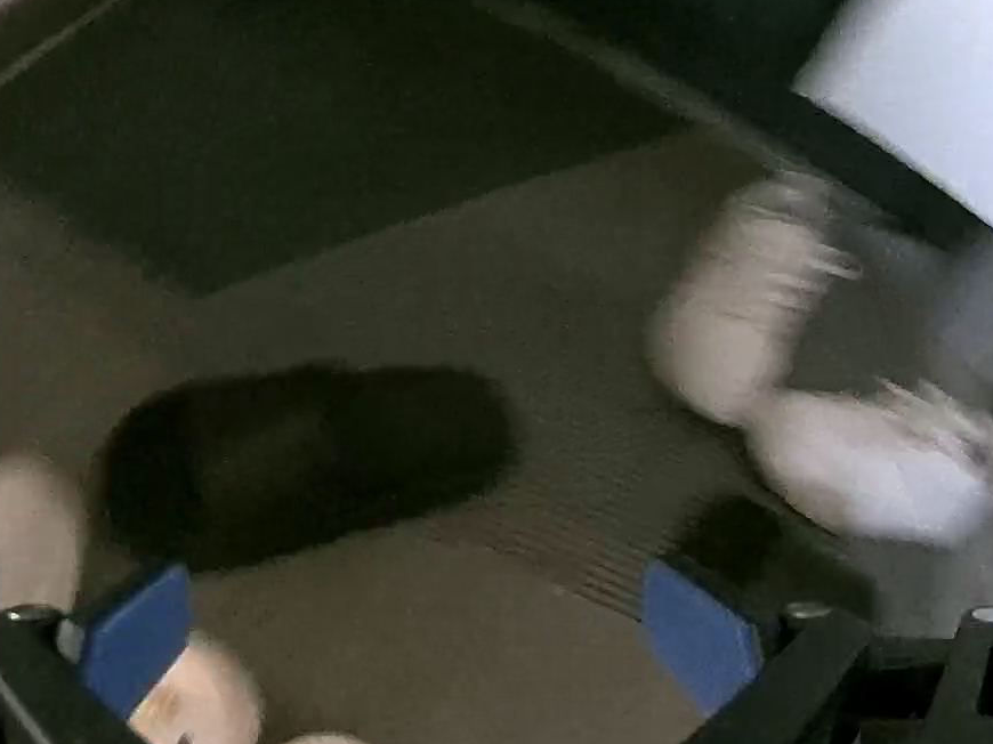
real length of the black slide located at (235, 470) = 11.5 inches
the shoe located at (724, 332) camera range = 26.5 inches
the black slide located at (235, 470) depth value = 21.5 inches
